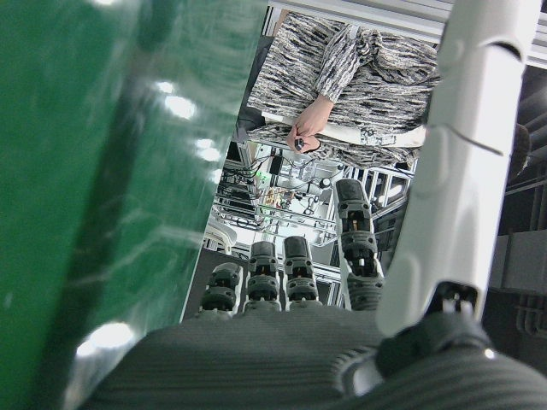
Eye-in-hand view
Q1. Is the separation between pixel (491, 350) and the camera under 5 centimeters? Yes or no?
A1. no

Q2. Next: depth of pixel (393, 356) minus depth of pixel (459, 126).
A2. approximately -6.0 centimeters

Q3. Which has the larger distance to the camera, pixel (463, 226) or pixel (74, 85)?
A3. pixel (463, 226)

